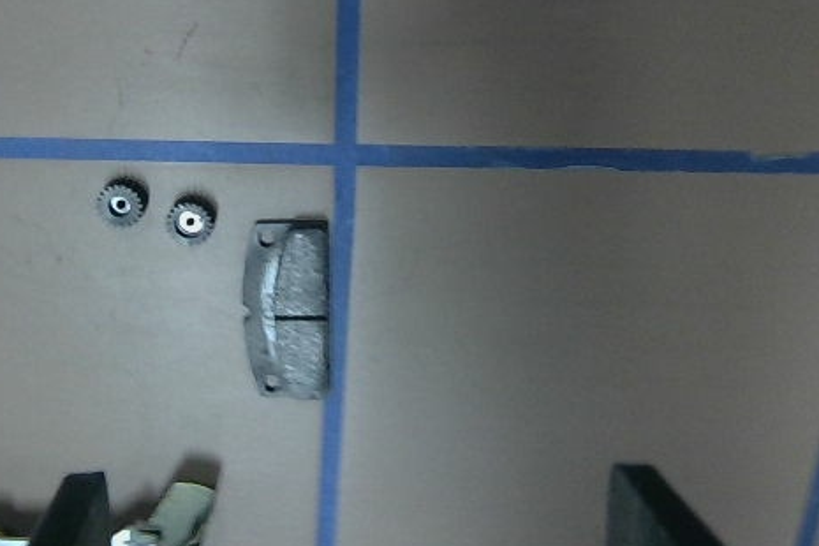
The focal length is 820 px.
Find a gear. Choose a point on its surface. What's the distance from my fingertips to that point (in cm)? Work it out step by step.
Where the fingertips would meet: pixel (353, 486), depth ≈ 16.0 cm
Gear: pixel (122, 199), depth ≈ 37.5 cm
Forward = object depth - fingertip depth = 37.5 - 16.0 = 21.5 cm
Right of the fingertips ≈ -8.9 cm
Down from the fingertips ≈ -5.5 cm
Distance = √(forward² + right² + down²) = √(21.5² + (-8.9)² + (-5.5)²) = 23.9 cm
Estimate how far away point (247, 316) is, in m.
0.39
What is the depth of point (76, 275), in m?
0.39
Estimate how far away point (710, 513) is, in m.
0.41
